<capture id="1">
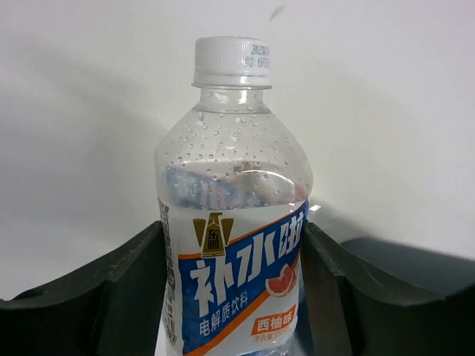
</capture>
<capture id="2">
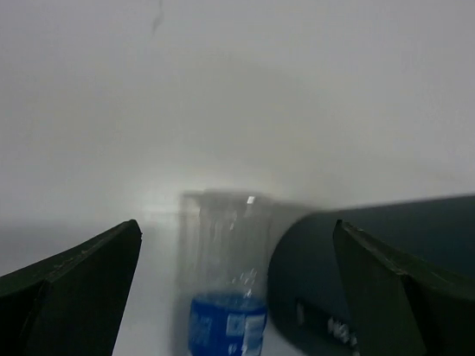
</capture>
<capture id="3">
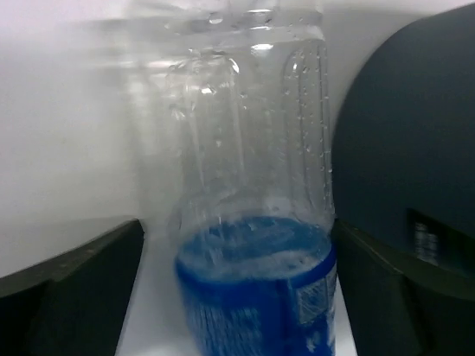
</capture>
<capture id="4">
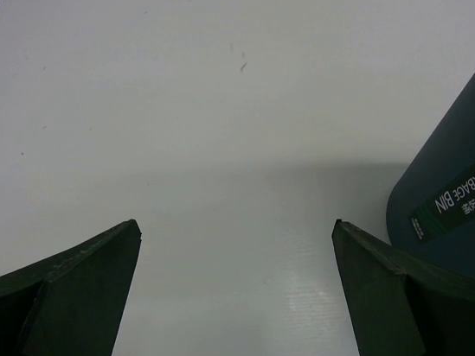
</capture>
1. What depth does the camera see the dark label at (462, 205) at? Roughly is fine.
20 cm.
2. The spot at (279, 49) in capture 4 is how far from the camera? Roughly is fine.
45 cm.
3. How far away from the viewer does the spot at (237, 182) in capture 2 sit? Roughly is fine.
35 cm.
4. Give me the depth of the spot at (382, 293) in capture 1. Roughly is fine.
7 cm.
